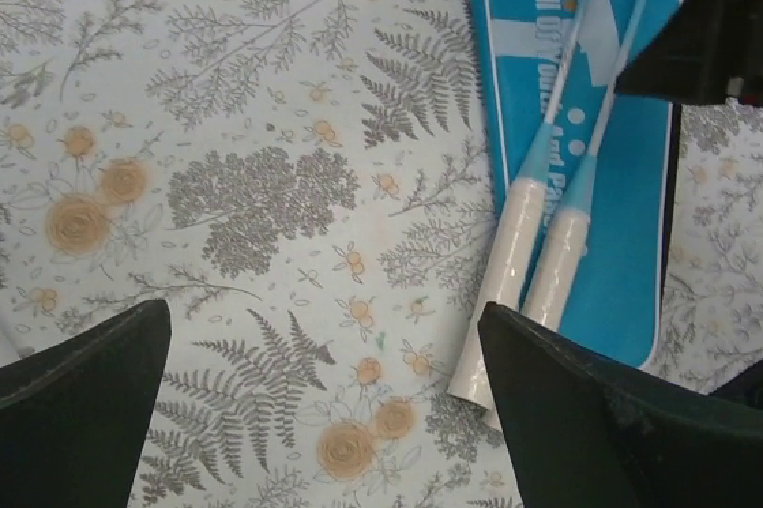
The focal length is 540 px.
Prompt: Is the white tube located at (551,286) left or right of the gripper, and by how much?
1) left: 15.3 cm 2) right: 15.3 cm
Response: 2

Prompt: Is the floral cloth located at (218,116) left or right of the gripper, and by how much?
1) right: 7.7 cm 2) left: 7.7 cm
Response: 2

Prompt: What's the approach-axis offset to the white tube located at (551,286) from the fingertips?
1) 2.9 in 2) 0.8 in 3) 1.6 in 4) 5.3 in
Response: 4

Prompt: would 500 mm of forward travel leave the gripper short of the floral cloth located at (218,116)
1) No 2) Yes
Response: 1

